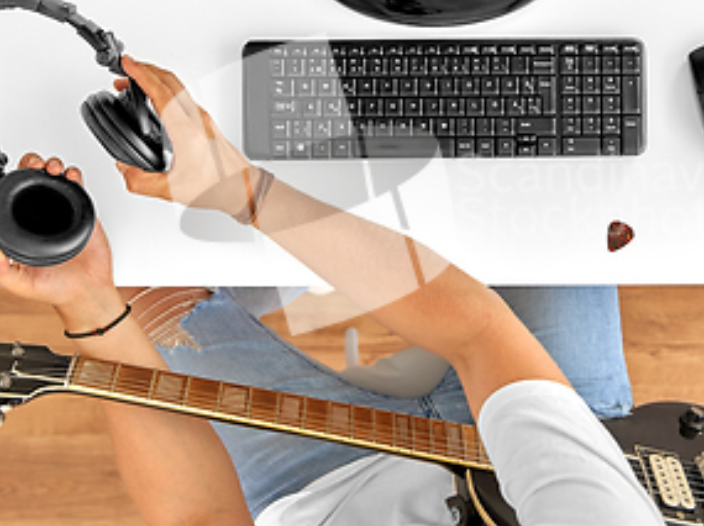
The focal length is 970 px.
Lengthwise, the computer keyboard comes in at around 14 inches.
